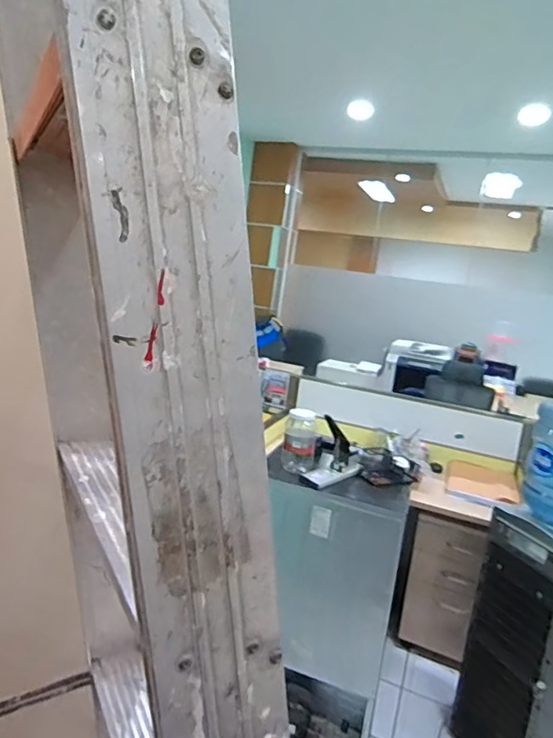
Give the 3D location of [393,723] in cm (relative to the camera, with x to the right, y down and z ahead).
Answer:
(44.0, 133.6, 209.7)

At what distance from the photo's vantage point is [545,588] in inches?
71.08

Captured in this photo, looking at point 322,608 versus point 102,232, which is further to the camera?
point 322,608

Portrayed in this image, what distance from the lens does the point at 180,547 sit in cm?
26.0

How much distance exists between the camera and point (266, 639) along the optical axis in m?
0.30

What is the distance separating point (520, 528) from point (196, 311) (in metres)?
1.96

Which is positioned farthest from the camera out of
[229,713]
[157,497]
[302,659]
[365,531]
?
[302,659]

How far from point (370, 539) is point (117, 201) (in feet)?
5.58

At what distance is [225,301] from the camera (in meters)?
0.25

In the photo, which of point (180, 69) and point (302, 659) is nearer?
point (180, 69)

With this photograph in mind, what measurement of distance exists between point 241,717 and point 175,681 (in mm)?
53

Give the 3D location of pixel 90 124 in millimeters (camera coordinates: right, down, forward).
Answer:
(-76, -100, 202)

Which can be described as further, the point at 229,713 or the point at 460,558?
the point at 460,558

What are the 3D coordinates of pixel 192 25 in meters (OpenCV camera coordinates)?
(-0.037, -0.150, 0.216)

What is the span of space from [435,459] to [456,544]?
55.0cm

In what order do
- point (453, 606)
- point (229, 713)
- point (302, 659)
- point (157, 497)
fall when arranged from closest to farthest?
point (157, 497) → point (229, 713) → point (302, 659) → point (453, 606)

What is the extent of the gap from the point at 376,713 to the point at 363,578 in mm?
721

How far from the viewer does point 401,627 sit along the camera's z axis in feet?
8.18

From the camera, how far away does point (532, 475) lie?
1.82 meters

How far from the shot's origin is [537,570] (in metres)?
1.83

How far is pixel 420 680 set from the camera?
2195 millimetres

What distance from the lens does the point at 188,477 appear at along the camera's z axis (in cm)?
25.6

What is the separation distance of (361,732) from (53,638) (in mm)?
1320
